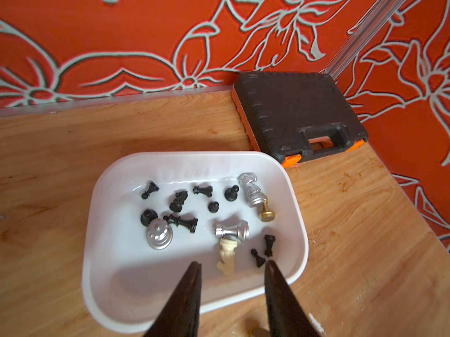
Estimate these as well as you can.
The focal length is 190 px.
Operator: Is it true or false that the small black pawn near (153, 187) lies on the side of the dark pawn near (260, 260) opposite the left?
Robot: false
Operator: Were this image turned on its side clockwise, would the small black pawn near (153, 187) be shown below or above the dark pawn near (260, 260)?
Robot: above
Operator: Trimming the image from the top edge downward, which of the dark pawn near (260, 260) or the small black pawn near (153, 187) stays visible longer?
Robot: the dark pawn
